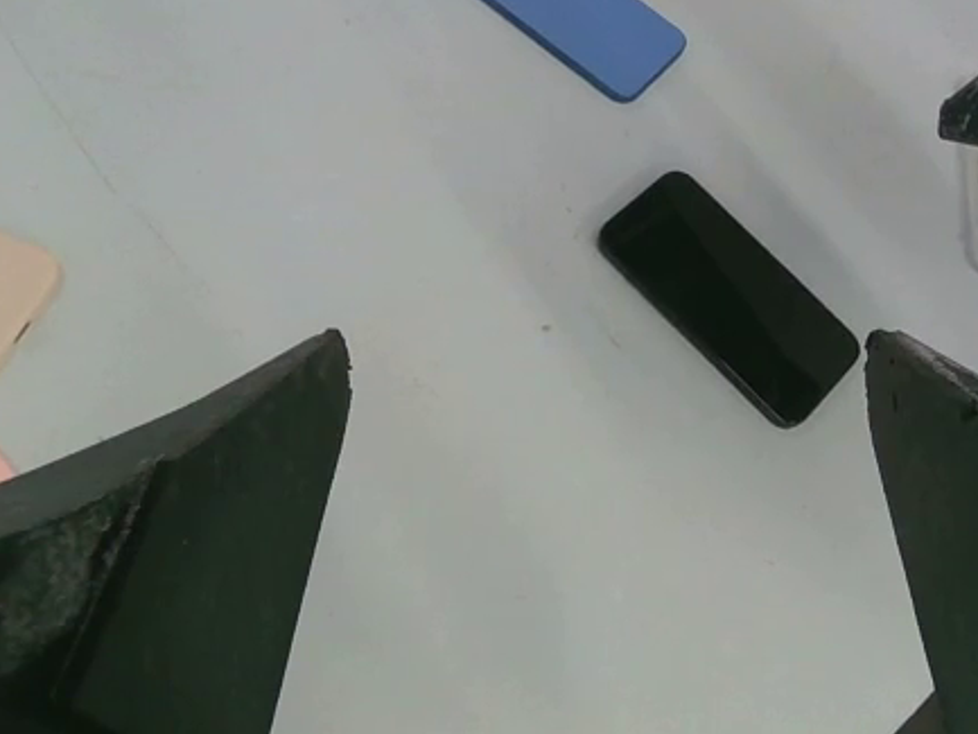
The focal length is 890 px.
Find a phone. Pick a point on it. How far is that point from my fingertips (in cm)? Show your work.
Where the fingertips would meet: at (604, 358), depth ≈ 14.9 cm
Phone: at (710, 278), depth ≈ 47.3 cm
Ahead = object depth − fingertip depth = 47.3 − 14.9 = 32.4 cm
Right of the fingertips ≈ 5.3 cm
Down from the fingertips ≈ -0.4 cm
Distance = √(ahead² + right² + down²) = √(32.4² + 5.3² + (-0.4)²) = 32.8 cm
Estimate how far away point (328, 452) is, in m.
0.139
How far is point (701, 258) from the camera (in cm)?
47.8
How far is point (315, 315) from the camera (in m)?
0.424
